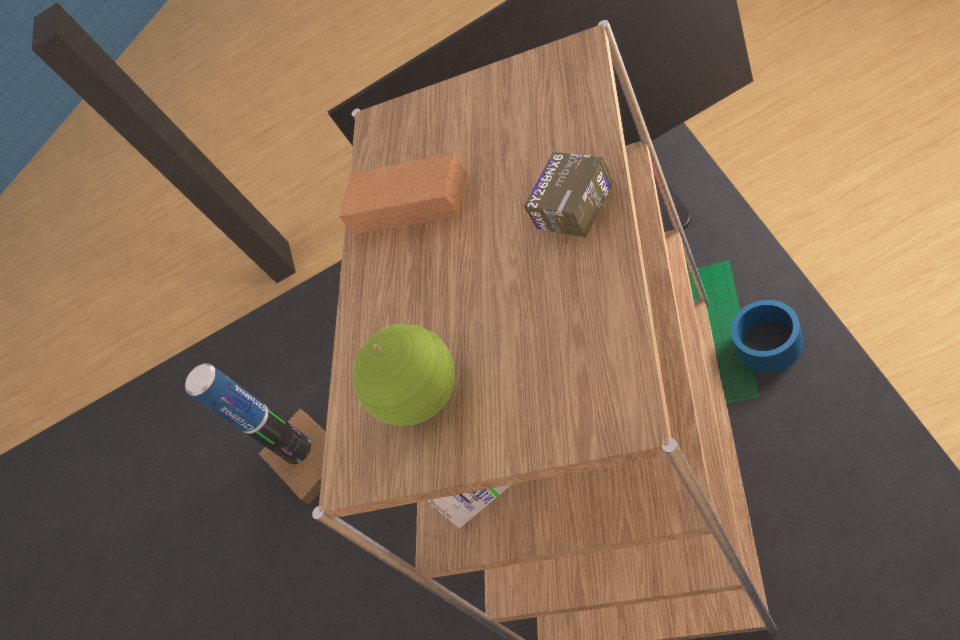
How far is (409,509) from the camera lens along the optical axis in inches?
52.82

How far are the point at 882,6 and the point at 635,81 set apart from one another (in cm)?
144.3

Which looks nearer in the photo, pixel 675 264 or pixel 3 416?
pixel 675 264

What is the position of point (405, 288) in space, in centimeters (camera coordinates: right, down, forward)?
(-7.0, -3.0, 81.2)

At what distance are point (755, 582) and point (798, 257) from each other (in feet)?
3.724

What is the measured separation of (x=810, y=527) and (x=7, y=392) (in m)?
2.798

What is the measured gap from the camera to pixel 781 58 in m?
2.360

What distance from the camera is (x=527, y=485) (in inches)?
33.67

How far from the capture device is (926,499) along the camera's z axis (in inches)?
41.44

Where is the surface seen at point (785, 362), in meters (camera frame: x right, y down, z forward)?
(0.428, 0.059, 1.202)

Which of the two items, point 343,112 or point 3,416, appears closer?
point 343,112

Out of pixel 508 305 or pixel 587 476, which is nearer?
pixel 508 305

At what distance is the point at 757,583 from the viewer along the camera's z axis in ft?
3.491

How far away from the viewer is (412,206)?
82.9 centimetres

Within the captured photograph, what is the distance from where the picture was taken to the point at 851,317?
188.4cm

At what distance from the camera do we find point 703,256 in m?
1.369

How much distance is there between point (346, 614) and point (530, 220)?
2.526 feet
